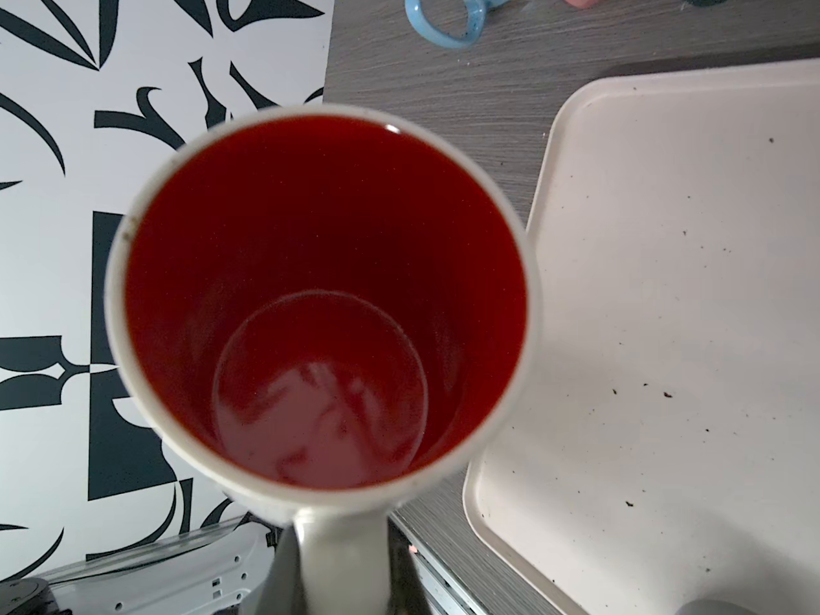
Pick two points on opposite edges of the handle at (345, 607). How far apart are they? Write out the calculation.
Real span ≈ 1.5 cm
Edge pixels: (306, 609), (388, 605)
Span in pixels = sqrt((388 - 306)^2 + (609 - 605)^2) = 82 px
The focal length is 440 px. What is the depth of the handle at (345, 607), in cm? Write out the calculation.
Depth = focal length * real span / span in pixels = 440 * 1.5 / 82 = 8.0 cm
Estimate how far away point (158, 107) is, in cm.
59.6
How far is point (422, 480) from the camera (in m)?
0.072
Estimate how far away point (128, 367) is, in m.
0.074
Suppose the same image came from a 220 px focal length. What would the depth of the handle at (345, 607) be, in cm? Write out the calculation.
Depth = focal length * real span / span in pixels = 220 * 1.5 / 82 = 4.0 cm
